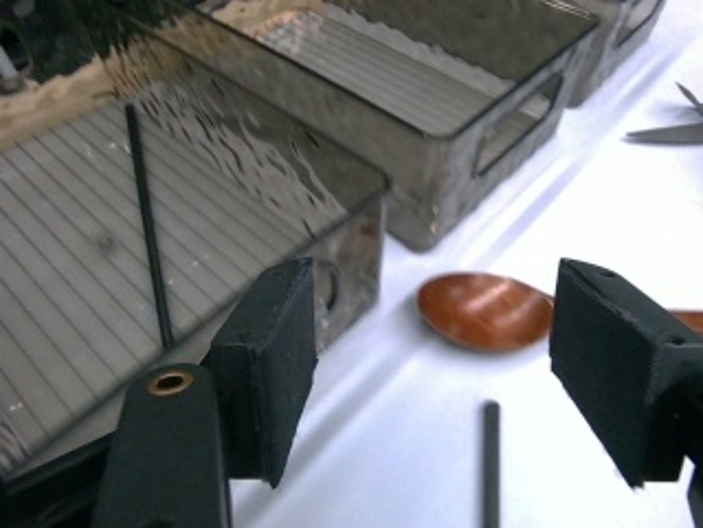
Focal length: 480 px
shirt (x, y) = not found
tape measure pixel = not in frame
